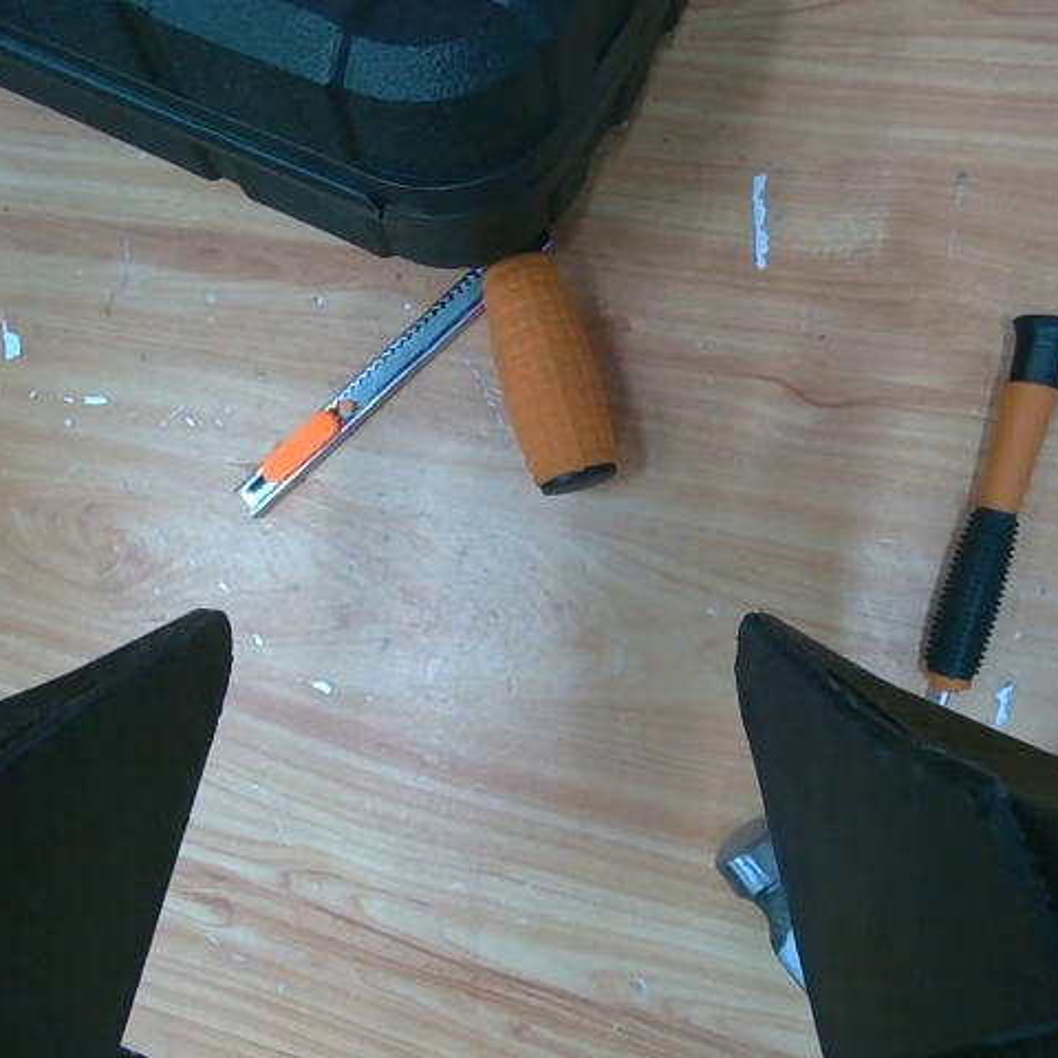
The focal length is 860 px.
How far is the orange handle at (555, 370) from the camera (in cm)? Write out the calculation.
True span ≈ 2.6 cm
Edge pixels: (503, 385), (596, 359)
Span in the image = √((596 - 503)² + (385 - 359)²) = 97 px
Distance = focal length · true span / span in the image = 860 · 2.6 / 97 = 23.1 cm
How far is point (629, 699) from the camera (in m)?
0.24
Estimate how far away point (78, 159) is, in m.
0.29
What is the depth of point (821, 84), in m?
0.23
